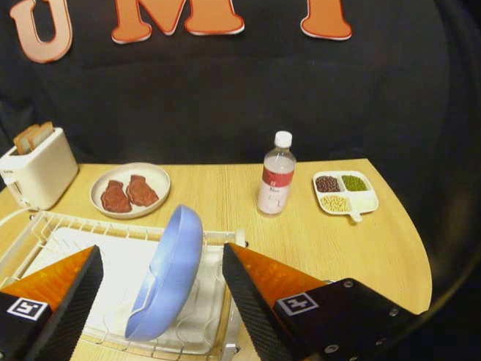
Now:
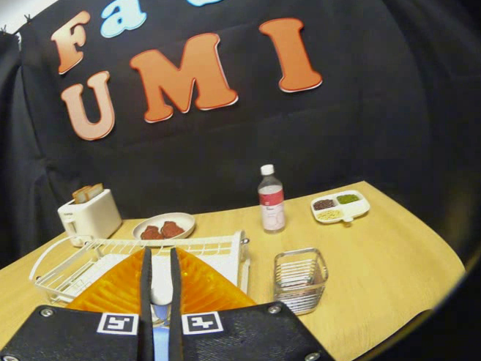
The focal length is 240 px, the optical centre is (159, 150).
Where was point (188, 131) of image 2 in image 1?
[170, 58]
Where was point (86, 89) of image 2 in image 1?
[39, 3]
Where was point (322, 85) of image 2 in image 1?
[350, 39]
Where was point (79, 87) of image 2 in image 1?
[31, 1]
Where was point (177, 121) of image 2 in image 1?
[156, 45]
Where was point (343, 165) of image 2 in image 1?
[353, 133]
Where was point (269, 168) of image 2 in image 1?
[284, 136]
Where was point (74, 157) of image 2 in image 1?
[24, 81]
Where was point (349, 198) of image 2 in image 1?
[356, 184]
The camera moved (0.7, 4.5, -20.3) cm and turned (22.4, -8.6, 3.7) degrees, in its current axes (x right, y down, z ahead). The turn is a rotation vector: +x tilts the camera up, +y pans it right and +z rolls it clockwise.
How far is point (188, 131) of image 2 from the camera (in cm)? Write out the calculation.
In image 1: (170, 58)
Lens distortion: too large to triangulate
Depth ≈ 84.6 cm
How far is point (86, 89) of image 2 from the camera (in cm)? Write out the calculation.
In image 1: (39, 3)
Lens distortion: too large to triangulate
Depth ≈ 97.8 cm
